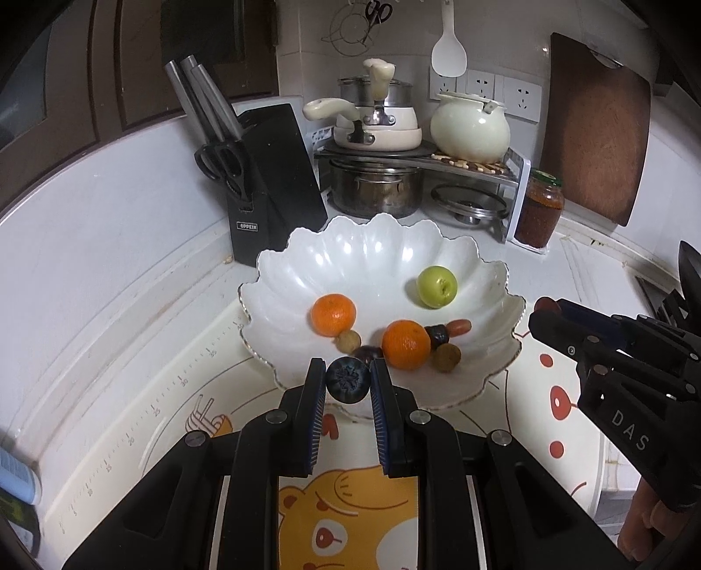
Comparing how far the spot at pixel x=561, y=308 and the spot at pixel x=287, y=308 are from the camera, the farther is the spot at pixel x=287, y=308.
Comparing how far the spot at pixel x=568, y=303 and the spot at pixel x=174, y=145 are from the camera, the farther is the spot at pixel x=174, y=145.
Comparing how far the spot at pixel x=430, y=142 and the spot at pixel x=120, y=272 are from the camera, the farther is the spot at pixel x=430, y=142.
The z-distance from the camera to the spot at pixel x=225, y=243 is 0.413 m.
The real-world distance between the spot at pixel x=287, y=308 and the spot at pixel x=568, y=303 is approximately 0.271 m.
